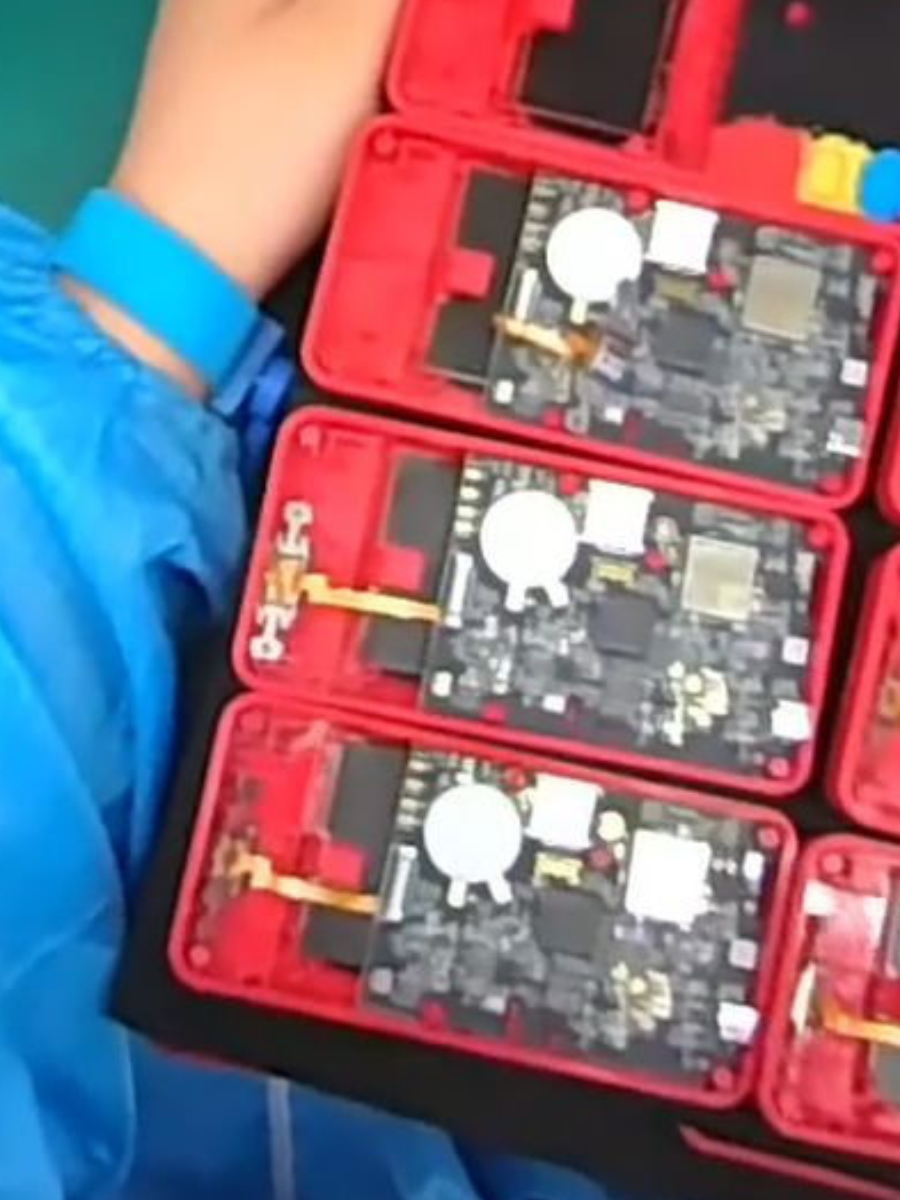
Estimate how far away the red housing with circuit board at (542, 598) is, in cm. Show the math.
Edges: (251, 540), (829, 660)
Real span ~ 12.4 cm
Span in pixels = sqrt((829 - 251)**2 + (660 - 540)**2) = 590 px
Focal length ~ 1680 px
Distance from the camera = focal length * real span / span in pixels = 1680 * 12.4 / 590 = 35.3 cm
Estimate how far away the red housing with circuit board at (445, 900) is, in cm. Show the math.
Edges: (192, 829), (773, 964)
Real span ~ 12.4 cm
Span in pixels = sqrt((773 - 192)**2 + (964 - 829)**2) = 596 px
Distance from the camera = focal length * real span / span in pixels = 1680 * 12.4 / 596 = 35.0 cm
